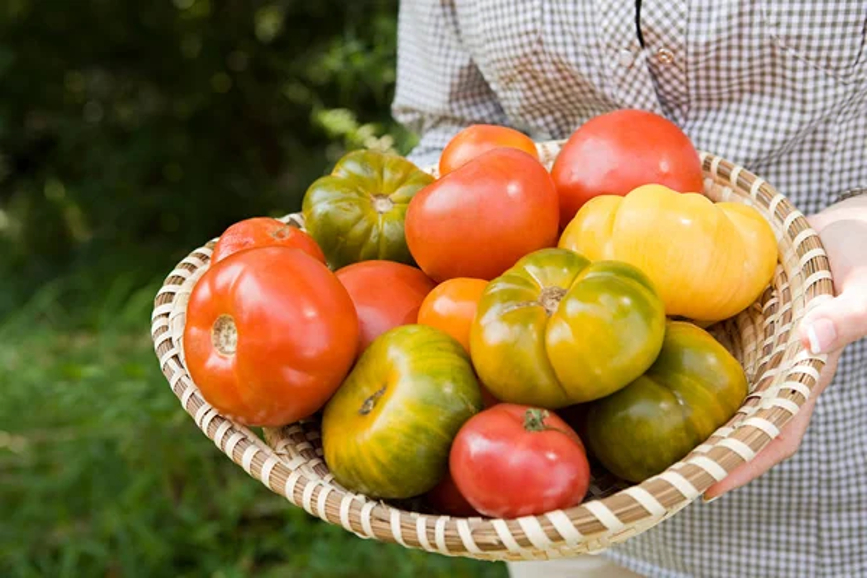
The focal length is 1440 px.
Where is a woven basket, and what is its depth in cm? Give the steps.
Location: (609, 494)
Edges: (233, 460), (822, 356)
Size in pixels = sqrt((822 - 233)**2 + (460 - 356)**2) = 598 px
Actual size ~ 30.5 cm
Distance from the camera = focal length * actual size / size in pixels = 1440 * 30.5 / 598 = 73.4 cm
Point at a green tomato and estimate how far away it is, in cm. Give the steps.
Location: (565, 330)
Edges: (470, 350), (663, 309)
Size in pixels = sqrt((663 - 470)**2 + (350 - 309)**2) = 197 px
Actual size ~ 10.1 cm
Distance from the camera = focal length * actual size / size in pixels = 1440 * 10.1 / 197 = 73.8 cm
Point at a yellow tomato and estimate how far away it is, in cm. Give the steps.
Location: (681, 246)
Edges: (577, 214), (770, 275)
Size in pixels = sqrt((770 - 577)**2 + (275 - 214)**2) = 202 px
Actual size ~ 11.1 cm
Distance from the camera = focal length * actual size / size in pixels = 1440 * 11.1 / 202 = 79.1 cm
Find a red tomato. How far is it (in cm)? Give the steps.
Location: (269, 335)
Edges: (250, 425), (288, 247)
Size in pixels = sqrt((288 - 250)**2 + (425 - 247)**2) = 182 px
Actual size ~ 9.6 cm
Distance from the camera = focal length * actual size / size in pixels = 1440 * 9.6 / 182 = 76.0 cm
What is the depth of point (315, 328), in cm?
75.7
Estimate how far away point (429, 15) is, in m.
1.001
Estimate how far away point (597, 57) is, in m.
0.908
